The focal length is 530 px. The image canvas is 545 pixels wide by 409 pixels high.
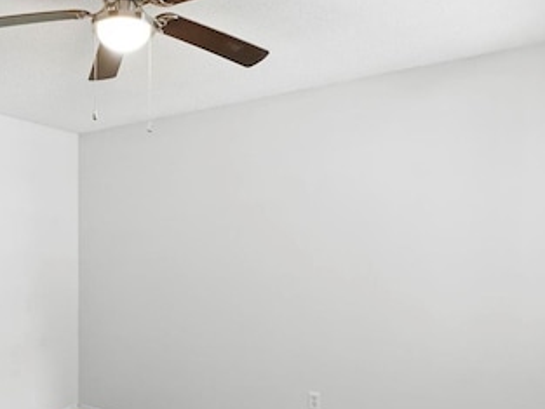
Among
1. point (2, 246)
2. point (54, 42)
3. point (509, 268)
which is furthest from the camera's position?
point (2, 246)

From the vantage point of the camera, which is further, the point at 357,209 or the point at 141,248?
the point at 141,248

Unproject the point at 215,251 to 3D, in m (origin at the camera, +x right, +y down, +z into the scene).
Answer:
(-0.42, 0.34, 3.81)

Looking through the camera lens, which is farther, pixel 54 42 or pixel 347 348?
pixel 347 348

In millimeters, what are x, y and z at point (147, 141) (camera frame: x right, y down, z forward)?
(-1001, -495, 4152)

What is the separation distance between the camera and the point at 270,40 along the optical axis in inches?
109

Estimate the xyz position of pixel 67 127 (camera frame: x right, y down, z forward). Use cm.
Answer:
(-171, -64, 425)

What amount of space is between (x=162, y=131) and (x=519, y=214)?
7.91 ft

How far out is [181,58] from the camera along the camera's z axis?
2.91 m

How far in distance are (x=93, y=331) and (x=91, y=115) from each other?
179cm

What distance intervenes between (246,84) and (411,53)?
37.0 inches

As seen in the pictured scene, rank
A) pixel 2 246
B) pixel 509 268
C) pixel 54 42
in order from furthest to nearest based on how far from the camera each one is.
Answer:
pixel 2 246 → pixel 509 268 → pixel 54 42

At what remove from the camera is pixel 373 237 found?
3.37m

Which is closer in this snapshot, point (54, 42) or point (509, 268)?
point (54, 42)

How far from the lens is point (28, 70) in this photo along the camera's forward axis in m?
2.88

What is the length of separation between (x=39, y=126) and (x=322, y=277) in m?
2.53

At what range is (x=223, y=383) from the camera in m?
3.70

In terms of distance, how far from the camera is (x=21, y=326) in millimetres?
3786

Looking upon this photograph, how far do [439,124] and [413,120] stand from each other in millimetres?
142

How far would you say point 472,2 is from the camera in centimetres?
253

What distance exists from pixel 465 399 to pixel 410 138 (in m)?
1.48

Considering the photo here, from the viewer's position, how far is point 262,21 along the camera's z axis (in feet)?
8.29

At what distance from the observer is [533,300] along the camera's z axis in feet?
9.82
